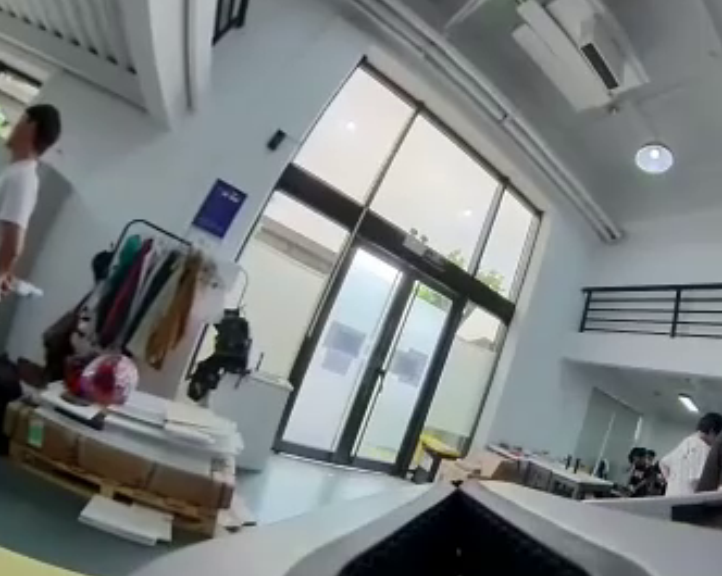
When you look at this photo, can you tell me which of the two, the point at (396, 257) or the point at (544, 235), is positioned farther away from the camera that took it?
The point at (544, 235).
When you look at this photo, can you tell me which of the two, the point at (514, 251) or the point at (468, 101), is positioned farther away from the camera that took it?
The point at (514, 251).
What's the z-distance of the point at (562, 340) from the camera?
4.38 m.
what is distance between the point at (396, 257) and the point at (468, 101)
2.27 m.
